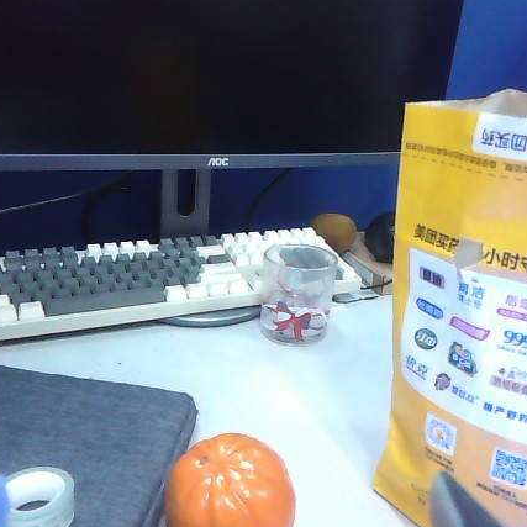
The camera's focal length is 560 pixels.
Could the fingertips reach the orange at (x=228, y=495) only by traveling more than 36 cm in a straight line? -> No.
To get to the bag at (x=526, y=326), must the orange at (x=228, y=495) move right or left in the picture? -> Right.
With respect to the orange at (x=228, y=495), does the bag at (x=526, y=326) appear down or up in the frame? -> Up.
